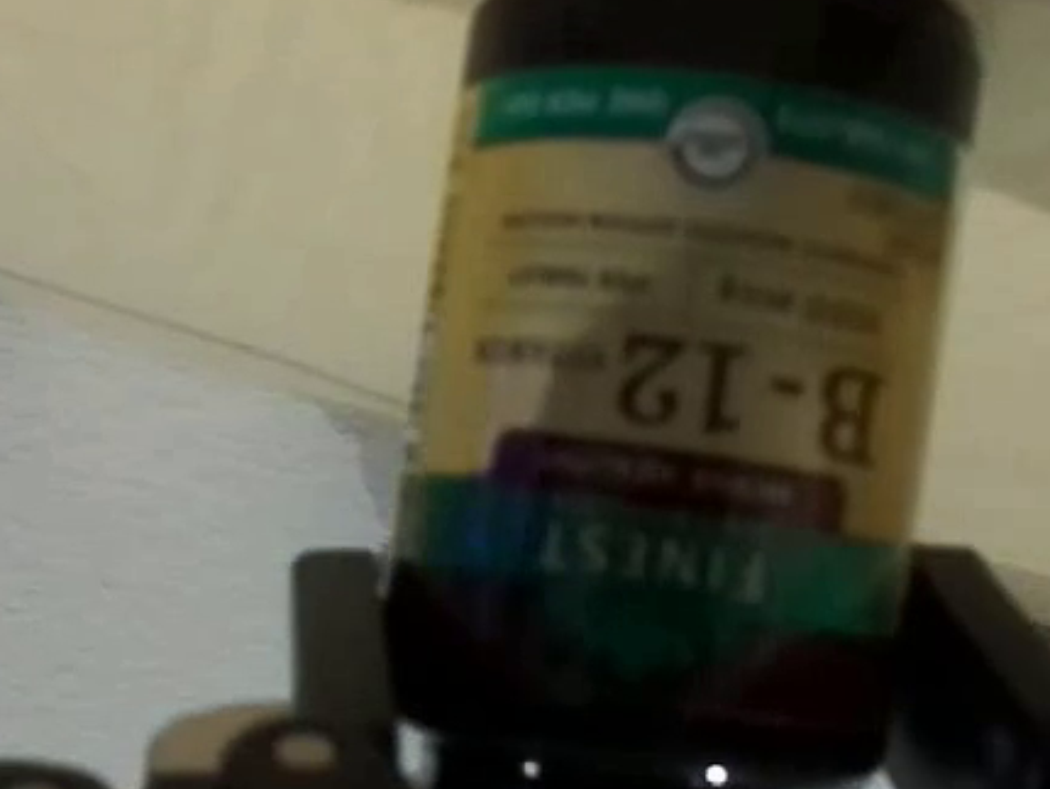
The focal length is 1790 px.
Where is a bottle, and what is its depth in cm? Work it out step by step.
Pixel: (716, 69)
Edge pixels: (415, 397), (915, 469)
Size in the image = √((915 − 415)² + (469 − 397)²) = 505 px
Real size ≈ 4.3 cm
Distance from the camera = focal length × real size ÷ size in the image = 1790 × 4.3 ÷ 505 = 15.2 cm
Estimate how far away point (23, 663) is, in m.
0.92
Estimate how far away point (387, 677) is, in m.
0.14
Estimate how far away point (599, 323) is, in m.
0.15
